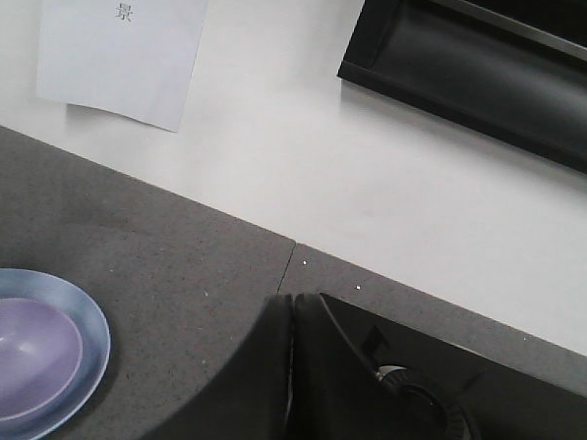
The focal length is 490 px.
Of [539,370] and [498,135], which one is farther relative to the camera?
[539,370]

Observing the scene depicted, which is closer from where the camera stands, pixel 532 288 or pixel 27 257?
pixel 27 257

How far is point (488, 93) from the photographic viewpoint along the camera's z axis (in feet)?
1.934

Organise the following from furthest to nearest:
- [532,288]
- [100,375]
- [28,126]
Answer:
1. [28,126]
2. [532,288]
3. [100,375]

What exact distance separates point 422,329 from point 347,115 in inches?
13.06

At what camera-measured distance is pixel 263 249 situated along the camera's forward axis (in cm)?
77.7

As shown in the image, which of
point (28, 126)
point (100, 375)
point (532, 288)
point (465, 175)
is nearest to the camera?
point (100, 375)

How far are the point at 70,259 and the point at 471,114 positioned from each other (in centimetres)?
53.8

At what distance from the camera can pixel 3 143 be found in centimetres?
79.0

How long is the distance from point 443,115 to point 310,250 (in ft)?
1.033

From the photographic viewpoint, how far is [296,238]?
0.818m

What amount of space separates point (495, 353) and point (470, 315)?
0.076 metres

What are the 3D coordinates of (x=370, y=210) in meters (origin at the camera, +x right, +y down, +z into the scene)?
(0.119, -0.015, 0.757)

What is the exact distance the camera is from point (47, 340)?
51.9 cm

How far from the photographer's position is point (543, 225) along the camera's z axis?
702 millimetres

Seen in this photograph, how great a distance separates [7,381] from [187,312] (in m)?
0.209

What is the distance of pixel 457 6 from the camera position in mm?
550

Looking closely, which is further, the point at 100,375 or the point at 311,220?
the point at 311,220

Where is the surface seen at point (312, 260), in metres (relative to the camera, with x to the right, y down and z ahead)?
(0.030, 0.066, 0.790)

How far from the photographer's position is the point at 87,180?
2.571 feet

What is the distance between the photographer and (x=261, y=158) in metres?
0.755

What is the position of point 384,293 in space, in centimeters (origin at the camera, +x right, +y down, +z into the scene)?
(14.4, 11.5, 77.4)

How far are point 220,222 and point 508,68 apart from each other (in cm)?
47.2
